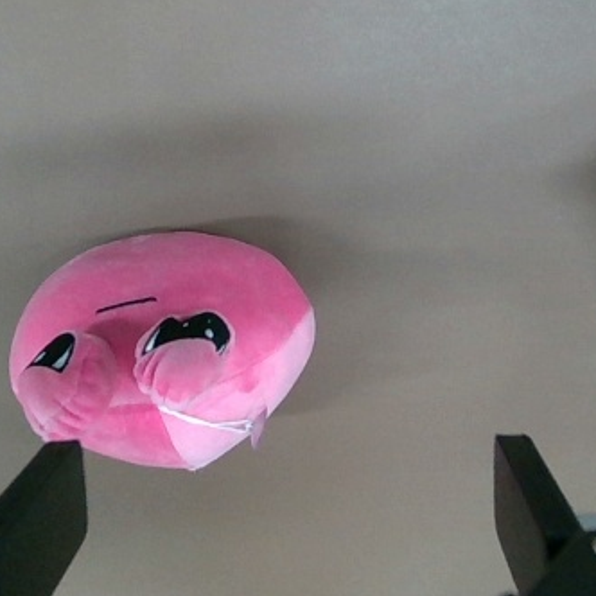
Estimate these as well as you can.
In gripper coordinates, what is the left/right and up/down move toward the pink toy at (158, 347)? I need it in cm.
Left 7.3 cm, then down 3.2 cm.
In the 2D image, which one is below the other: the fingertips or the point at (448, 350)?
The fingertips.
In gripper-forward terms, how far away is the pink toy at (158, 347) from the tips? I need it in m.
Around 0.169 m.
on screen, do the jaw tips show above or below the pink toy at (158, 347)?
Below.
